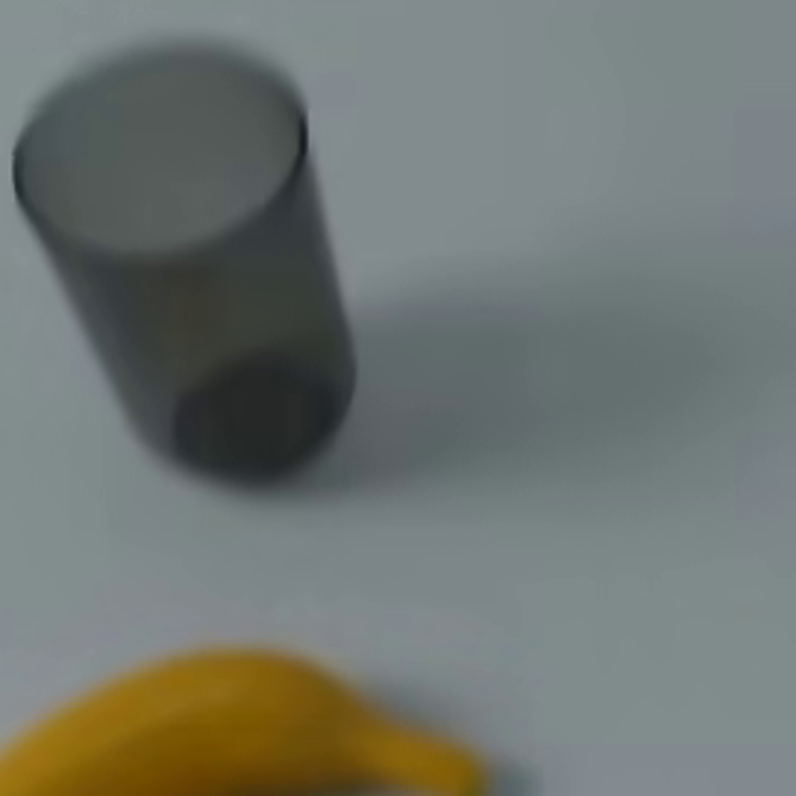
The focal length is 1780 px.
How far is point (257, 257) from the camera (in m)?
0.41
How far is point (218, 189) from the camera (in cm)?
44.2
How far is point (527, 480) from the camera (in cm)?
48.4
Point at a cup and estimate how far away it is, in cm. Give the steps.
Location: (186, 259)
Edges: (82, 325), (321, 205)
Size in the image = sqrt((321 - 82)**2 + (325 - 205)**2) = 267 px
True size ~ 6.2 cm
Distance = focal length * true size / size in the image = 1780 * 6.2 / 267 = 41.3 cm
